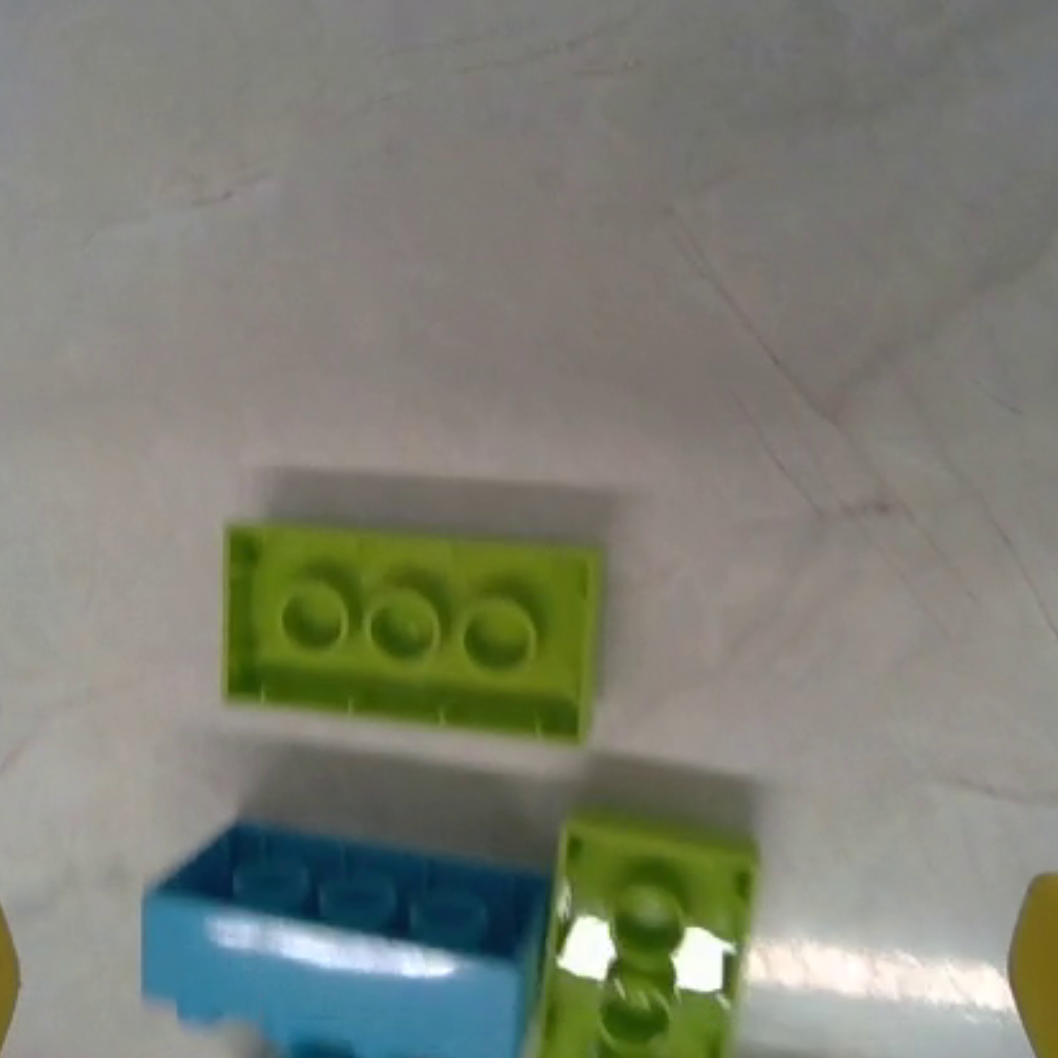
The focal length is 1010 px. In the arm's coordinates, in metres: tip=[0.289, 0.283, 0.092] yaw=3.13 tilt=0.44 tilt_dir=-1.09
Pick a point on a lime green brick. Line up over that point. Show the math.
Lime green brick: at (354, 623)
Where the gripper would land: (610, 720)
Gap right in the picture: about -0.042 m
Gap up in the picture: about 0.017 m
Picture right, in the arm's axes = (cos(yaw), sin(yaw)) = (cos(3.13), sin(3.13)) = (-1.000, 0.012)
Picture up, in the arm's axes = (-sin(yaw), cos(yaw)) = (-0.012, -1.000)
Move = gap right * picture right + gap up * picture up = -0.042 * (-1.000, 0.012) + 0.017 * (-0.012, -1.000) = (0.042, -0.018) m
New position = tip + move = (0.289, 0.283) + (0.042, -0.018) = (0.331, 0.265) m
Length of the move = sqrt(0.042^2 + (-0.018)^2) = 0.046 m
Lined up already (within 0.02 m)? 0.046 >= 0.02, so no
